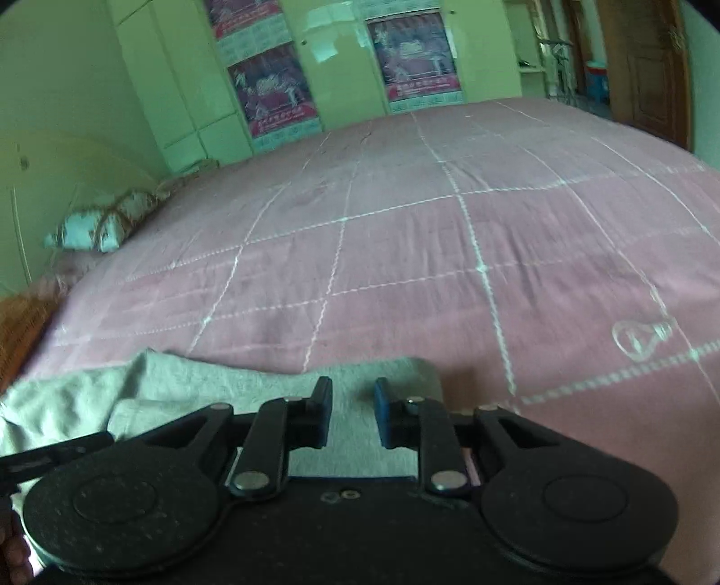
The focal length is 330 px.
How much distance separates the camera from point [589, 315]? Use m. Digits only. 0.207
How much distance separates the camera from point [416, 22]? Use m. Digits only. 1.170
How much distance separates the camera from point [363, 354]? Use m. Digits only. 0.251
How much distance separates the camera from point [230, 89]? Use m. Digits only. 1.433
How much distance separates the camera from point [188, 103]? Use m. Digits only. 1.469
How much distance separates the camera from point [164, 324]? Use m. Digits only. 0.389
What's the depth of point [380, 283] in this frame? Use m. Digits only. 0.316
